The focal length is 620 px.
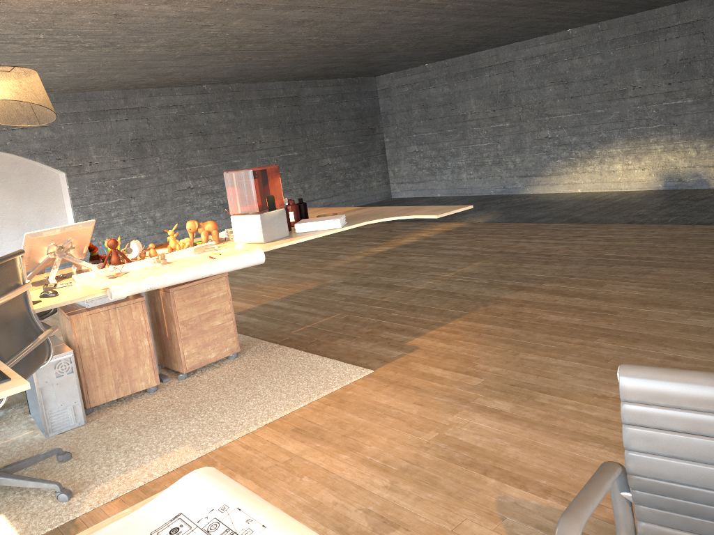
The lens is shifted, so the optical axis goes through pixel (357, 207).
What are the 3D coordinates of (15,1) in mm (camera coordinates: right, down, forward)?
(-2299, -1394, 4146)

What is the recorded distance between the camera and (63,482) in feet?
8.66

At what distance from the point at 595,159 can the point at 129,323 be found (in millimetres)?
8222

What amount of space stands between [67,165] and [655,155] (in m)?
8.59

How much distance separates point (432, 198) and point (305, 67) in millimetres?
3915

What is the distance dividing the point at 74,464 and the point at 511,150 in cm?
929

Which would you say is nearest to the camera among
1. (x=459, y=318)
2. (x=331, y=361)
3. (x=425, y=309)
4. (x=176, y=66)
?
(x=331, y=361)

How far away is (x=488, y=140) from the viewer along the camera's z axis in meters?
11.2

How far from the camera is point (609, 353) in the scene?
10.5 ft

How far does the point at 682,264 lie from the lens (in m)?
4.69

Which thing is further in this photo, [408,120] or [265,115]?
[408,120]

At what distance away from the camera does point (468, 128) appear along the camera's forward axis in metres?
11.5

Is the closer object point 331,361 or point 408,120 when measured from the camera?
point 331,361

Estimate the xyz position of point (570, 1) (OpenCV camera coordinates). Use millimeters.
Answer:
(2480, -2401, 7165)

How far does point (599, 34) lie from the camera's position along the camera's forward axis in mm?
9366

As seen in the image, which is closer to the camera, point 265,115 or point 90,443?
point 90,443

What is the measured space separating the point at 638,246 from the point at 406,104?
7.61m

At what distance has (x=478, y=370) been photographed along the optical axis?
3221 millimetres

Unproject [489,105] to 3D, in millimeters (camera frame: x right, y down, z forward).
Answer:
(2383, -1836, 11043)

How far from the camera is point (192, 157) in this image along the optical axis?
1019 centimetres

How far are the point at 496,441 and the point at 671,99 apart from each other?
7.81 m

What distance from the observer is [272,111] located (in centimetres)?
1125

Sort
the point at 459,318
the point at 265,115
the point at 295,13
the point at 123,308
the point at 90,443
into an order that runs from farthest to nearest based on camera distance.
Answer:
the point at 265,115, the point at 295,13, the point at 459,318, the point at 123,308, the point at 90,443
